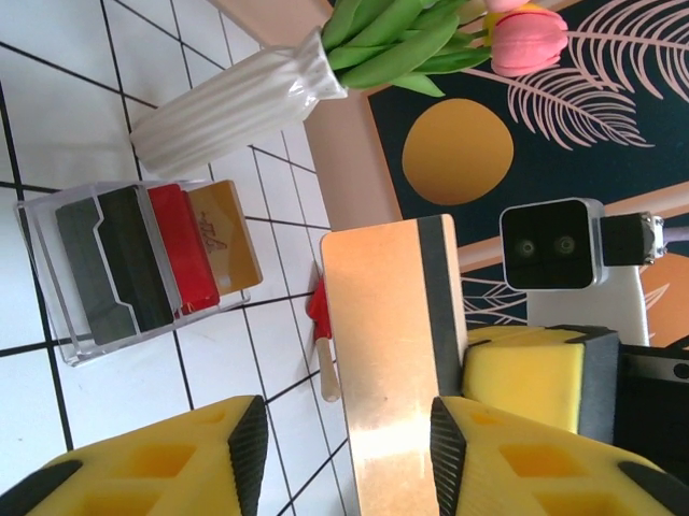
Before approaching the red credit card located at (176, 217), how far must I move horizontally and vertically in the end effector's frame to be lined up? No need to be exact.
Left 0.12 m, down 0.03 m.
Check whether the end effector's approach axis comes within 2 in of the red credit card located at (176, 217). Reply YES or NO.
NO.
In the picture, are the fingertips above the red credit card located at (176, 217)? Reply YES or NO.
NO.
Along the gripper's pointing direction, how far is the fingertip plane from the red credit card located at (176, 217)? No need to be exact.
About 0.21 m.
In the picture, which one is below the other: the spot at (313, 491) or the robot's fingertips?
The spot at (313, 491).
